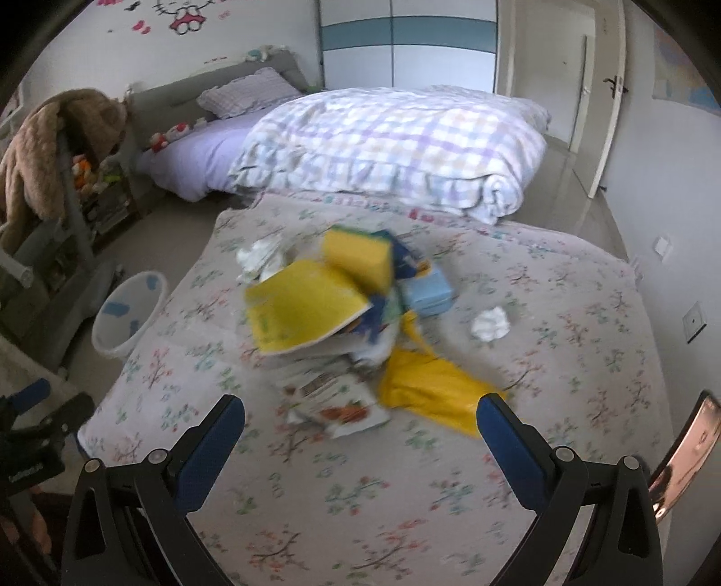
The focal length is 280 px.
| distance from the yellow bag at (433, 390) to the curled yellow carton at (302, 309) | 13.8 centimeters |
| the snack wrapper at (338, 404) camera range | 24.5 centimeters |
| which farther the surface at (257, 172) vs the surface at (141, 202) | the surface at (141, 202) |
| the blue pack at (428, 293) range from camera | 29.4 centimeters |
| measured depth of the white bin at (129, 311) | 42.3 centimeters |
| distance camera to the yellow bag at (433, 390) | 24.1 centimeters |
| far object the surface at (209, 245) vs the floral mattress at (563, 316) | the surface at (209, 245) |
